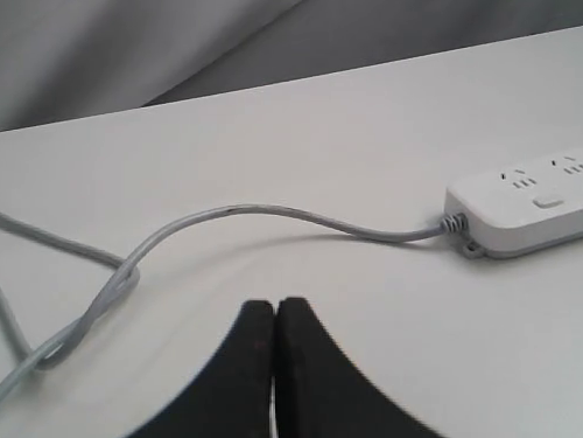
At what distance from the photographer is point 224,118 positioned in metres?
0.606

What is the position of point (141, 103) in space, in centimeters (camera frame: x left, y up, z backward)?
(23.6, 18.2, -89.4)

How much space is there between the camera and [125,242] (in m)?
0.440

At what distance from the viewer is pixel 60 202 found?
1.626 feet

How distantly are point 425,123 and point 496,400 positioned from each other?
31.3cm

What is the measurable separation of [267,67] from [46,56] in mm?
329

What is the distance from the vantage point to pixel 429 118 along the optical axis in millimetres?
559

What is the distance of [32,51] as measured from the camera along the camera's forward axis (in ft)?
2.597

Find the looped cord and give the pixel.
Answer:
(75,331)

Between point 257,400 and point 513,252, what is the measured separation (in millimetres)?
339

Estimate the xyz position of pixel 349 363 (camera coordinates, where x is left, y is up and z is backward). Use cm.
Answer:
(-0.9, -2.2, -8.7)

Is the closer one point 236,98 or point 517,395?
point 517,395

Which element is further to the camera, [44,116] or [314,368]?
[44,116]

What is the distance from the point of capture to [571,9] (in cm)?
97.7

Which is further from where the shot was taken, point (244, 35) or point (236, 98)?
point (244, 35)

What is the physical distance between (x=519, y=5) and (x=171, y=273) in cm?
81.1

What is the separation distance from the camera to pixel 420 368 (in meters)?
0.321

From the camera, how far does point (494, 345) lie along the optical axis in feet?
1.080
